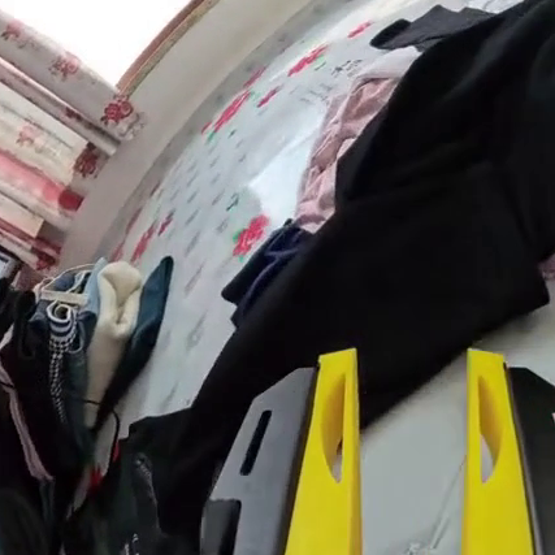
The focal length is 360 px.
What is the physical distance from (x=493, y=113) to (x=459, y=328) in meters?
0.234

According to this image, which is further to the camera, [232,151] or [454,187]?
[232,151]

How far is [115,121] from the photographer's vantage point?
1.803 m

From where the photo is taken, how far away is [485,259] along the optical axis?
26.7 centimetres

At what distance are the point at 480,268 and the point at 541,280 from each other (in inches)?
2.06

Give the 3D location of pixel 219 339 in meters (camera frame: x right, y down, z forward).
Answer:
(-0.101, 0.101, 0.622)

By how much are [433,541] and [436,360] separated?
15.5 cm

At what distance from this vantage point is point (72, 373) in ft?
2.622

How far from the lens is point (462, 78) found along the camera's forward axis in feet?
1.120

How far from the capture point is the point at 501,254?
258 mm

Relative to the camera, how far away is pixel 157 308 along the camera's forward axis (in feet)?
2.893

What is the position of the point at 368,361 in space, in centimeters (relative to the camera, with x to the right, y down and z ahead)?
(7.8, 7.2, 30.3)

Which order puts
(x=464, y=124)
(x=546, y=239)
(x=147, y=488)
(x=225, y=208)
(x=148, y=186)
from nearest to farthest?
1. (x=546, y=239)
2. (x=464, y=124)
3. (x=147, y=488)
4. (x=225, y=208)
5. (x=148, y=186)

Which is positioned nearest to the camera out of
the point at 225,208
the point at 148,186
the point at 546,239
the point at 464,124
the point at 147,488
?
the point at 546,239

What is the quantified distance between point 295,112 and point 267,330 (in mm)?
769

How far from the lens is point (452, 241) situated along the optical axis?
29.0cm

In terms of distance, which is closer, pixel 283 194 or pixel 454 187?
pixel 454 187

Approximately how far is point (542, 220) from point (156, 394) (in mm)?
730

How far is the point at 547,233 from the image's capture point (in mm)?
235

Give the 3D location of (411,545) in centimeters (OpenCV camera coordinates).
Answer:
(10.0, 21.9, 23.0)

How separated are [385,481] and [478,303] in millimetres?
179

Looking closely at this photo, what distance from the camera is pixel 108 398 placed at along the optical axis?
882 mm

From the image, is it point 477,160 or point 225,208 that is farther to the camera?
point 225,208
